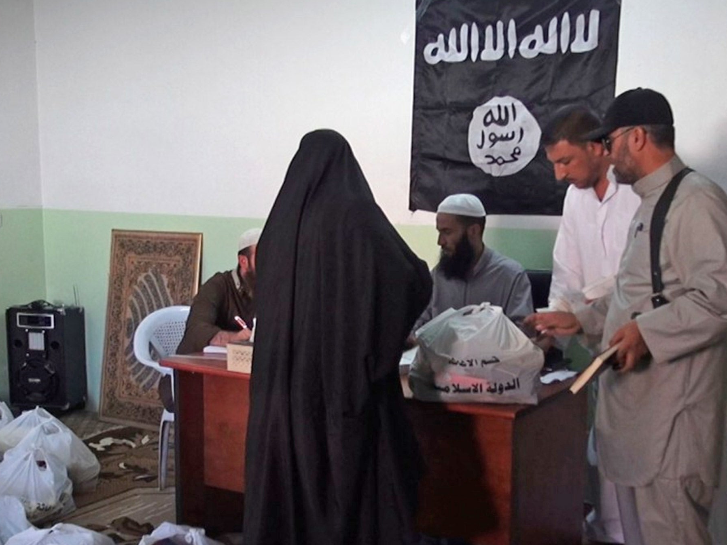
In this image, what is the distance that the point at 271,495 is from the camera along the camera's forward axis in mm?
2212

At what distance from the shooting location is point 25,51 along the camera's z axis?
513 centimetres

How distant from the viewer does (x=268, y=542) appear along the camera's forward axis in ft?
7.28

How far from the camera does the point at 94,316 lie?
5182 millimetres

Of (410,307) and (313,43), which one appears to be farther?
(313,43)

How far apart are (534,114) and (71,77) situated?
118 inches

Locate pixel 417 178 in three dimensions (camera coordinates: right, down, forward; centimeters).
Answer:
(26, -46, 401)

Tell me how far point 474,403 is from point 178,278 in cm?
284

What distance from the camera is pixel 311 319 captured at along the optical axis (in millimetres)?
2120

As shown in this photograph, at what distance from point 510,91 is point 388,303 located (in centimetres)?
198

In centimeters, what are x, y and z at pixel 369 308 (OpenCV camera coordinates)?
(2, 9, 207)

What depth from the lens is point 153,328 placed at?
13.0ft

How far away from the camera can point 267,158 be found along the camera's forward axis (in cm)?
449

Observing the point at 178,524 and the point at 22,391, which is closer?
the point at 178,524

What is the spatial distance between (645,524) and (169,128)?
357 centimetres

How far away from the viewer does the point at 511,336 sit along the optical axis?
2.33 metres

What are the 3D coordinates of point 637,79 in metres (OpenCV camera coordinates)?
(1.15, -0.81, 3.47)

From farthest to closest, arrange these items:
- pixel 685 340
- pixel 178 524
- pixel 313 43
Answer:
pixel 313 43
pixel 178 524
pixel 685 340

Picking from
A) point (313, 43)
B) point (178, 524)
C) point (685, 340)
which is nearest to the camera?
point (685, 340)

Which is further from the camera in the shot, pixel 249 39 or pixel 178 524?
pixel 249 39

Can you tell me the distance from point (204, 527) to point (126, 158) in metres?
2.57

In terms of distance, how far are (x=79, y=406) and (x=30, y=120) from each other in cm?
184

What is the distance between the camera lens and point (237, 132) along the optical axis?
4.57 meters
